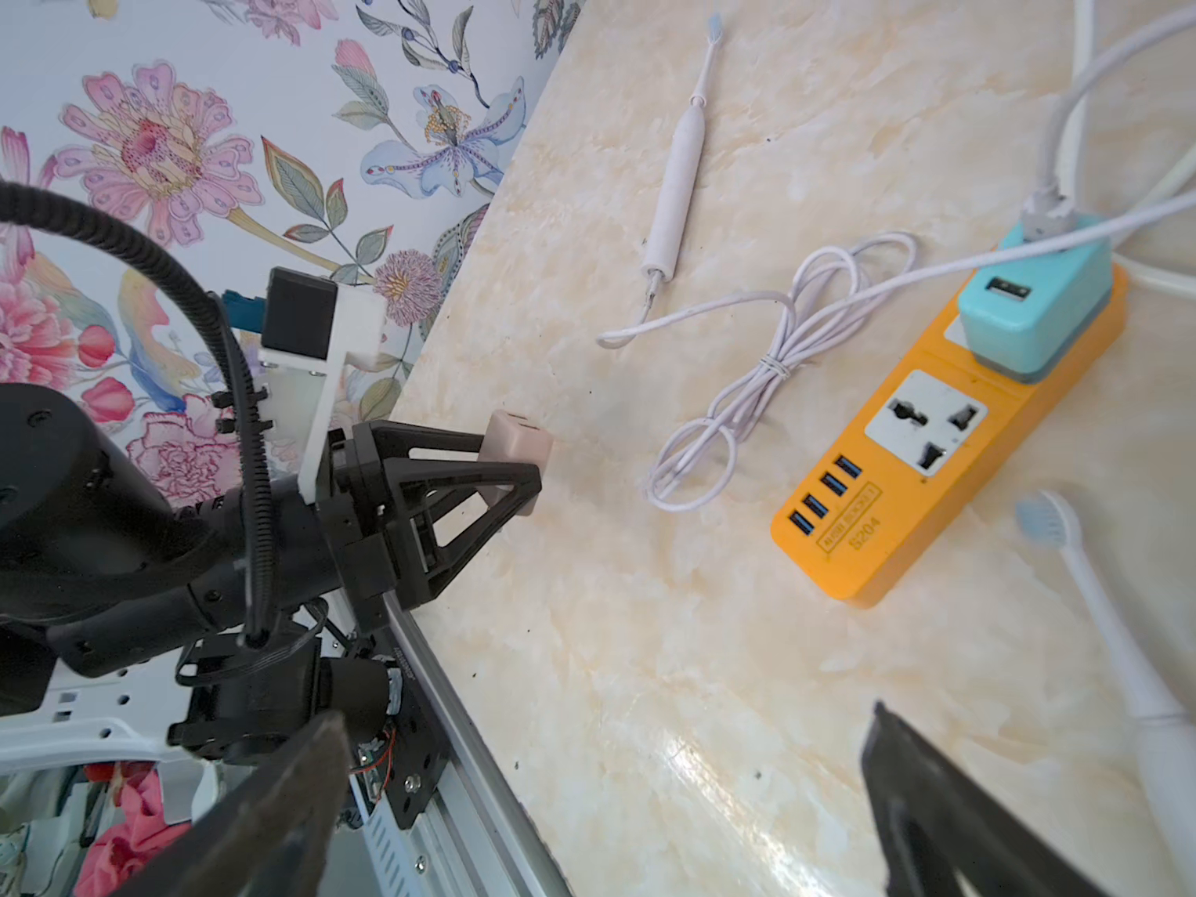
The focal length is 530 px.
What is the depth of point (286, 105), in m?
0.55
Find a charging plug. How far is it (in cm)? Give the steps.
Pixel: (1031, 302)
Edge pixels: (966, 335), (1107, 301)
Size in pixels = √((1107 − 966)² + (335 − 301)²) = 145 px
Physical size ≈ 4.9 cm
Distance from the camera = focal length × physical size / size in pixels = 530 × 4.9 / 145 = 17.9 cm
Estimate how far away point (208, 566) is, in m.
0.21
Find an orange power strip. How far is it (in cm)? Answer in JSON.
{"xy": [948, 416], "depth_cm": 21.5}
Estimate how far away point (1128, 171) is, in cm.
22.4
